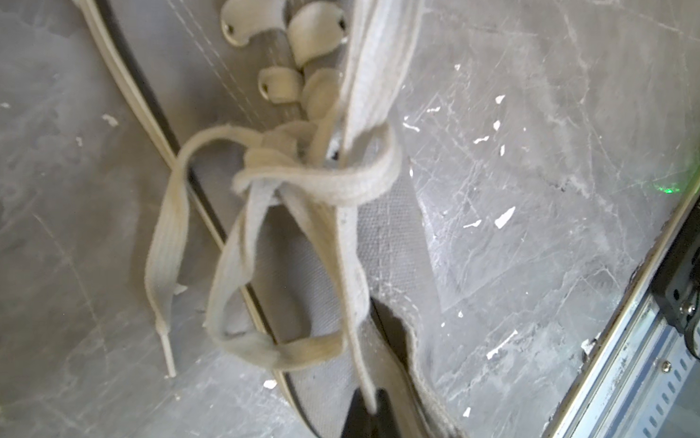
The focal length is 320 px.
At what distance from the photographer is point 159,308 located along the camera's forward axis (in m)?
0.122

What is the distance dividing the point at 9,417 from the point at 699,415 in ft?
1.703

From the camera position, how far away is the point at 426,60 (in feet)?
0.498

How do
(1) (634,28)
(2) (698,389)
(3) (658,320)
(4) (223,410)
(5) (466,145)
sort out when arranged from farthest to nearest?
(2) (698,389)
(3) (658,320)
(1) (634,28)
(5) (466,145)
(4) (223,410)

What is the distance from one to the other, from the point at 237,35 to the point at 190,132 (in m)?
0.029

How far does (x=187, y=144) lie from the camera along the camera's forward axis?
3.69 inches

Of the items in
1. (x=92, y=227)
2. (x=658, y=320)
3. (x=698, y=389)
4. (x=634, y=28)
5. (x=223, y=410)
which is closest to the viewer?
(x=92, y=227)

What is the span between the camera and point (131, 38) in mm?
91

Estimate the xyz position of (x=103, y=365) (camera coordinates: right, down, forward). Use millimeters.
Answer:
(-90, 51, 120)

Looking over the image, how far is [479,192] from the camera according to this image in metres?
0.172

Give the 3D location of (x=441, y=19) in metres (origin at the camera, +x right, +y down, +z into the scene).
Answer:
(0.044, -0.089, 0.152)

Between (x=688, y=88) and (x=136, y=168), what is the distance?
0.365m

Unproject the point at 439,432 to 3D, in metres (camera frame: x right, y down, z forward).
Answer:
(0.030, 0.066, 0.102)

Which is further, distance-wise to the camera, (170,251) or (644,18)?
(644,18)

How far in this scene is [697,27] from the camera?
0.227m

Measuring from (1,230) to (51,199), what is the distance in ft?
0.052

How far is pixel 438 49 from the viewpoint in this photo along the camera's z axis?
15.3cm

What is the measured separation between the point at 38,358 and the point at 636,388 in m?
0.378

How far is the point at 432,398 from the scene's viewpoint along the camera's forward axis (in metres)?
0.103

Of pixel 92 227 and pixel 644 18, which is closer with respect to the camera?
pixel 92 227

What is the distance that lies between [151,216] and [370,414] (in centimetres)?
10.0

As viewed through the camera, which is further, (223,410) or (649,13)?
(649,13)

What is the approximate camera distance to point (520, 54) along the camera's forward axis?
0.563 feet
